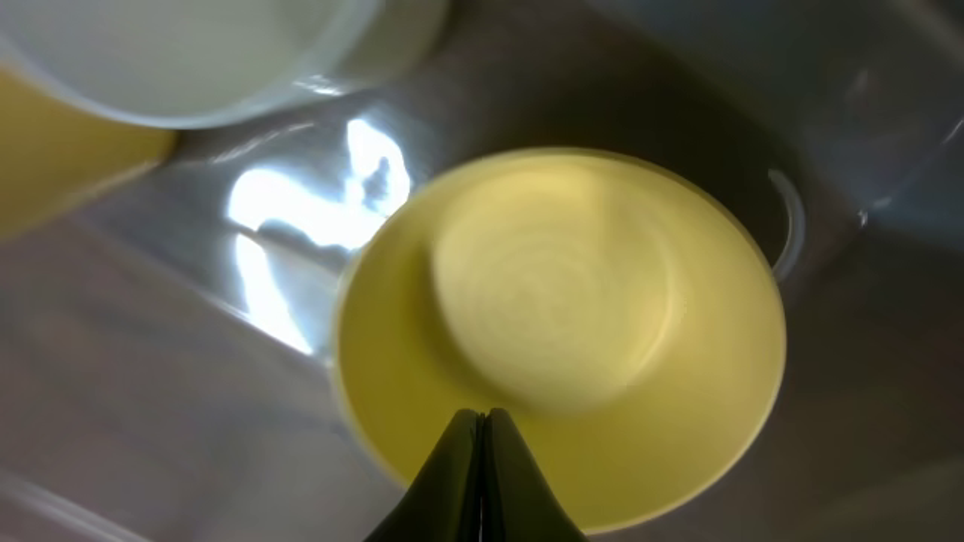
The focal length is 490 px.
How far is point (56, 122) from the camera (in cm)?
10.9
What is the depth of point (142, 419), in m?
0.209
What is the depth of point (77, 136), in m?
0.117
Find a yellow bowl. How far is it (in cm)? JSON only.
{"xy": [630, 453], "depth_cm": 16.5}
